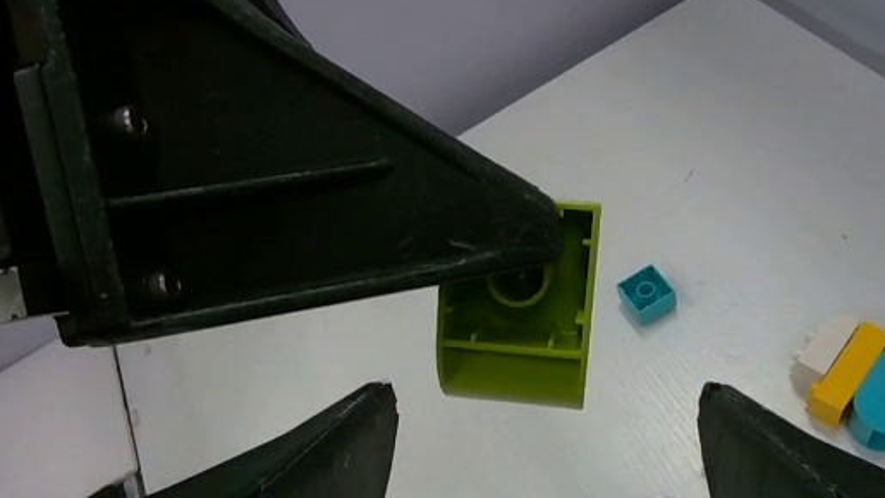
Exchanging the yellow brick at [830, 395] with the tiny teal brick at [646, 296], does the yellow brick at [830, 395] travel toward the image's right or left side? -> left
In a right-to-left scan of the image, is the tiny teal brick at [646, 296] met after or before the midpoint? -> before
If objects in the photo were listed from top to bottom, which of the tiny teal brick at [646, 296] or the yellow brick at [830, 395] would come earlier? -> the tiny teal brick
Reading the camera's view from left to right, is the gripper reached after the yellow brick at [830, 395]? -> no
